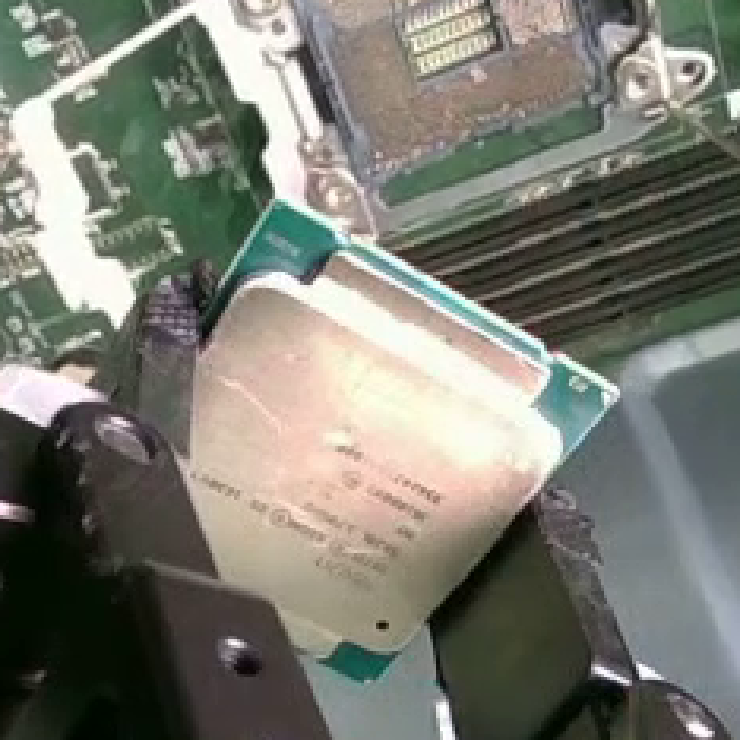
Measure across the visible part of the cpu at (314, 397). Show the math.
Physical size ≈ 4.4 cm
Endpoints: (206, 304), (490, 547)
Size in the image = √((490 − 206)² + (547 − 304)²) = 374 px
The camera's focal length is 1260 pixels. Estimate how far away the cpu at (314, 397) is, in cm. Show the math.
Distance = focal length × physical size / size in the image = 1260 × 4.4 / 374 = 14.8 cm
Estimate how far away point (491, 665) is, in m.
0.144
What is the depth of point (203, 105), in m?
0.283
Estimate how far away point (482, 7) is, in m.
0.267
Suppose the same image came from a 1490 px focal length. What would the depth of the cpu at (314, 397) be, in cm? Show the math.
Distance = focal length × physical size / size in the image = 1490 × 4.4 / 374 = 17.5 cm
